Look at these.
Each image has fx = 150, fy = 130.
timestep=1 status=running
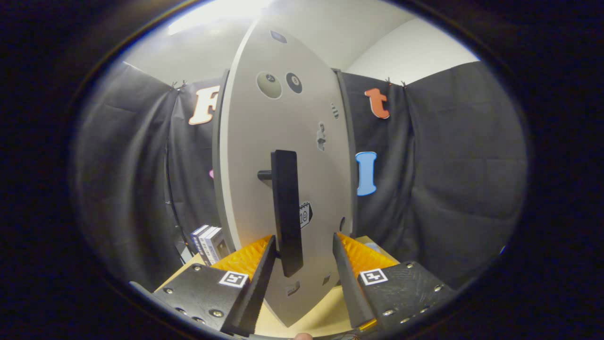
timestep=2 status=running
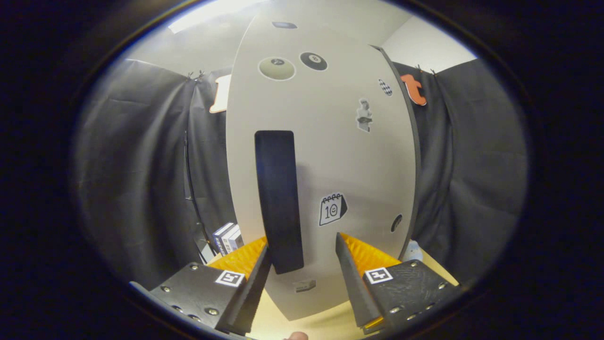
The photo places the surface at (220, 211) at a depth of eighty-two centimetres.
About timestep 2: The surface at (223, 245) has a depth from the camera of forty-nine centimetres.
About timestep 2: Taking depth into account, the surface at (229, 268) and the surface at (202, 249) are one hundred nine centimetres apart.
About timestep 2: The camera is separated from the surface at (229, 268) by eight centimetres.
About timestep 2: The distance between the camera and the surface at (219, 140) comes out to seventy-eight centimetres.
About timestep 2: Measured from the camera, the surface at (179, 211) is seventy-two centimetres away.
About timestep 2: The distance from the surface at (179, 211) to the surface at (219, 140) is fifty-nine centimetres.
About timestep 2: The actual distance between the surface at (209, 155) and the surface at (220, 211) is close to thirty-nine centimetres.
